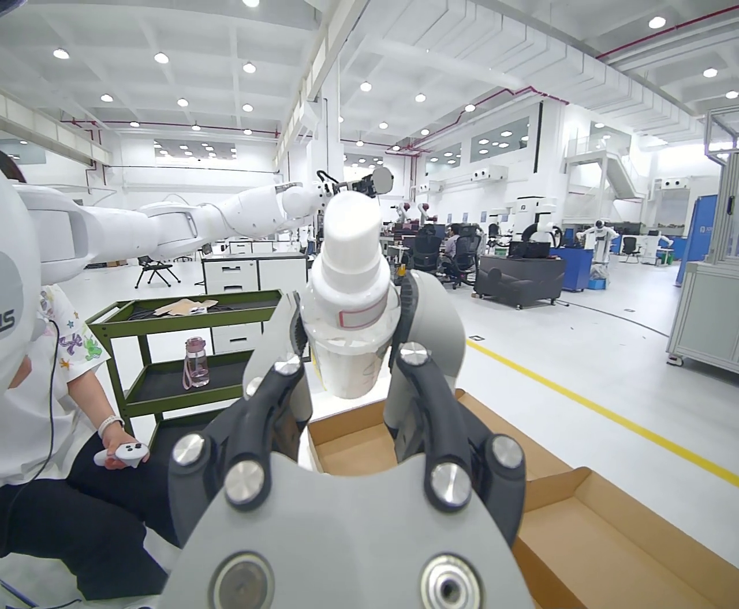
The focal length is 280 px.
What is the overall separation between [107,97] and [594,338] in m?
8.340

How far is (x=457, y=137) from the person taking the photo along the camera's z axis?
22.258ft

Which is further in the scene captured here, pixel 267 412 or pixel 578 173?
pixel 578 173

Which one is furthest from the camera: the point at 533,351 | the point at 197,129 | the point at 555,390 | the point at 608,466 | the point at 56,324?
the point at 197,129

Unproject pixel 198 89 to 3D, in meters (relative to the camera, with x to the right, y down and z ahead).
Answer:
(-3.016, -3.758, 4.919)

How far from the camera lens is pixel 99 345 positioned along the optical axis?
80.4cm

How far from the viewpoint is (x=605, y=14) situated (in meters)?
2.867

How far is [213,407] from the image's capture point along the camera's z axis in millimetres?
1568

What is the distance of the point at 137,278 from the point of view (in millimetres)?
4700

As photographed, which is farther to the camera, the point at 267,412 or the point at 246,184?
the point at 246,184

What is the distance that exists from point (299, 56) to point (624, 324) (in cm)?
562.5

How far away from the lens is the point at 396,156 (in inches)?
270.91

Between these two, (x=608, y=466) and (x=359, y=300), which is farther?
(x=608, y=466)

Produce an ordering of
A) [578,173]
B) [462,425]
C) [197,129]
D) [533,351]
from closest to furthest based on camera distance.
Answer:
[462,425]
[533,351]
[578,173]
[197,129]

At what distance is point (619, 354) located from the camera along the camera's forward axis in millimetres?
2137

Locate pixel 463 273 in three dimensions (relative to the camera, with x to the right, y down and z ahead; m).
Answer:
(1.679, -0.311, 4.550)

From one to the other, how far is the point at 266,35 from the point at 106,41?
2.235 meters

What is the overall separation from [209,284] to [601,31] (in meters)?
5.536

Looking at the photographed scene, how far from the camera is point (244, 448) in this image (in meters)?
0.063

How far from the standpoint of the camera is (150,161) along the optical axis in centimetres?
641.9

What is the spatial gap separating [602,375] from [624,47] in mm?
4620

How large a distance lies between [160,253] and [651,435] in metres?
2.207

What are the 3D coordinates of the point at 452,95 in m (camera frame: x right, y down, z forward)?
(1.765, -3.812, 5.196)
